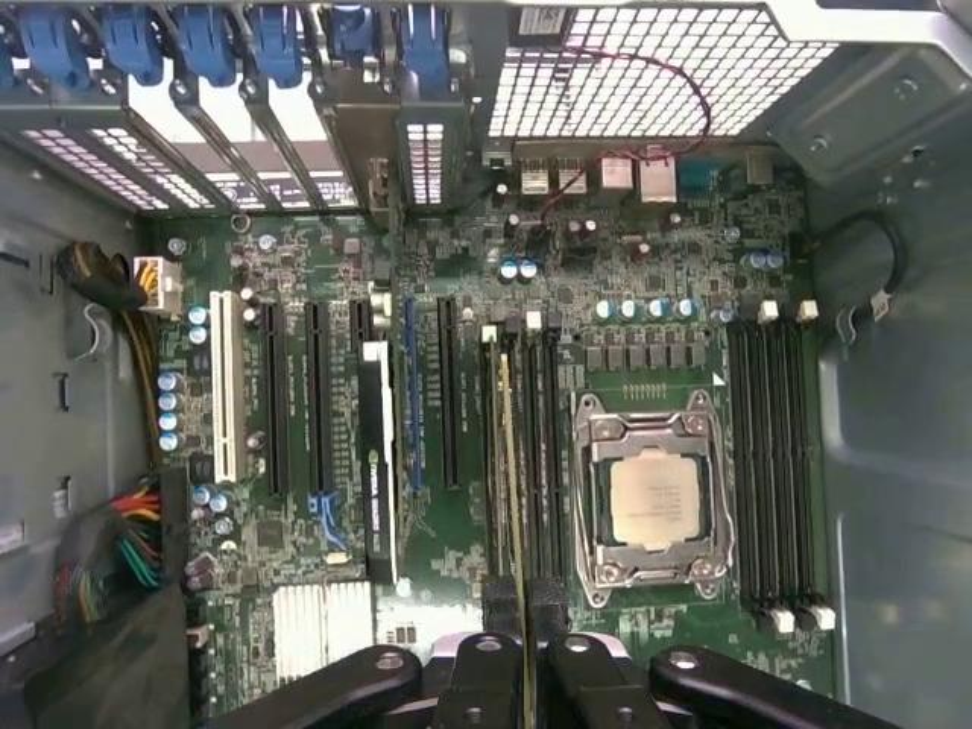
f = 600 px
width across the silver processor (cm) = 4
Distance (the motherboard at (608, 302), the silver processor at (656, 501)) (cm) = 10
